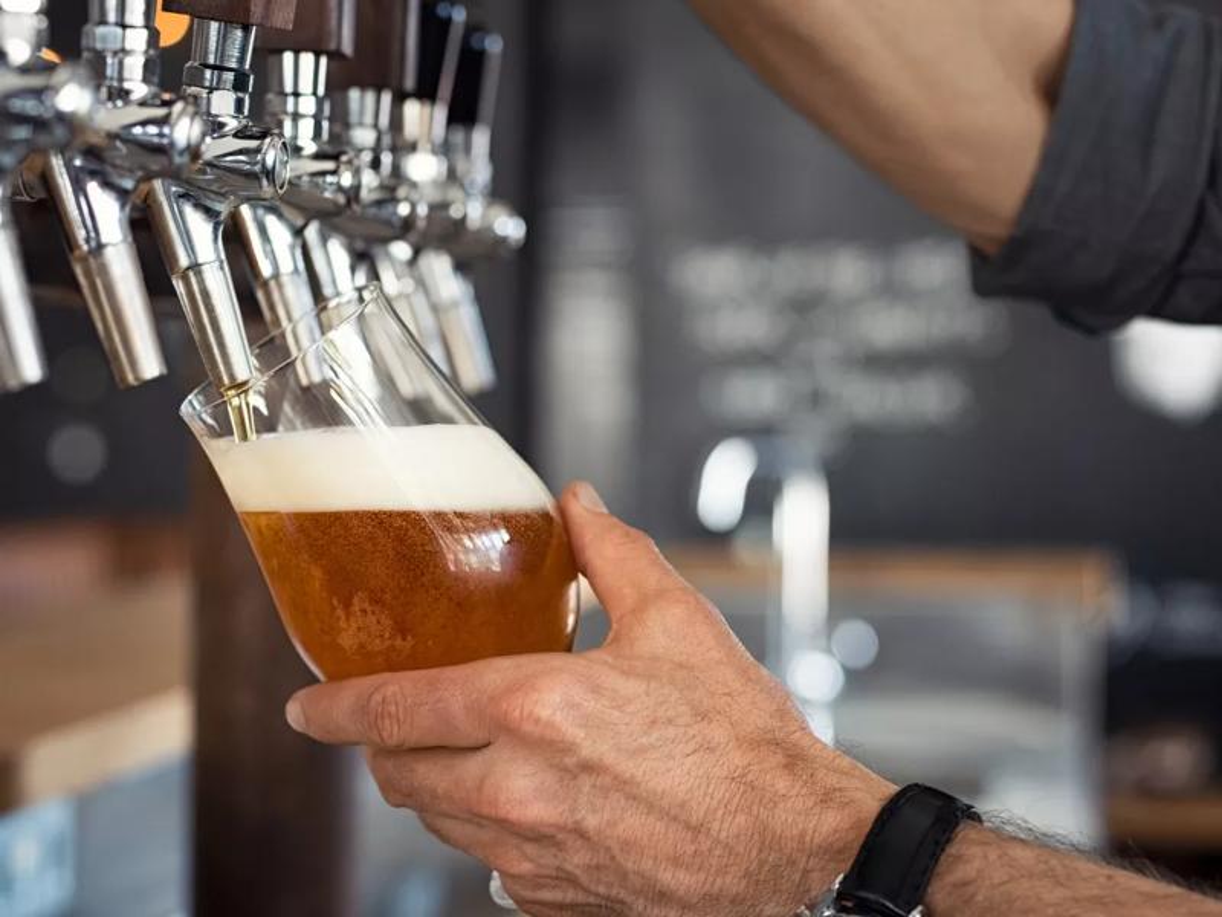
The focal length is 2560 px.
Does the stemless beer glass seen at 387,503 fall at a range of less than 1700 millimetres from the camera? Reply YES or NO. YES
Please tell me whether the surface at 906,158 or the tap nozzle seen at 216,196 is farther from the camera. The surface at 906,158, I'd say.
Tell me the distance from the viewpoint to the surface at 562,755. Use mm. Looks like 852 millimetres.
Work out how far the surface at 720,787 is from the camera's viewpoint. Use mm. It's 872 millimetres away.
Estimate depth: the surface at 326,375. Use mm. I'd say 840 millimetres.
